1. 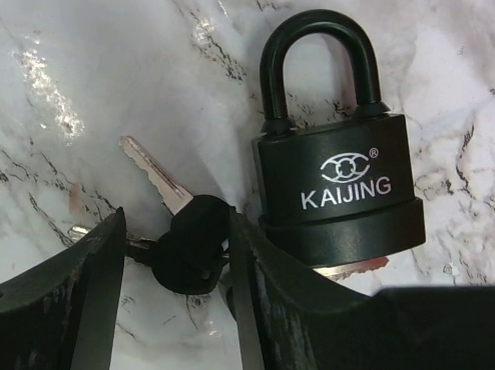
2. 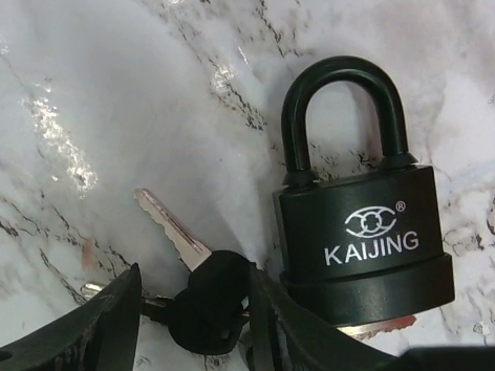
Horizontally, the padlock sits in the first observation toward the right.
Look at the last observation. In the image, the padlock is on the right.
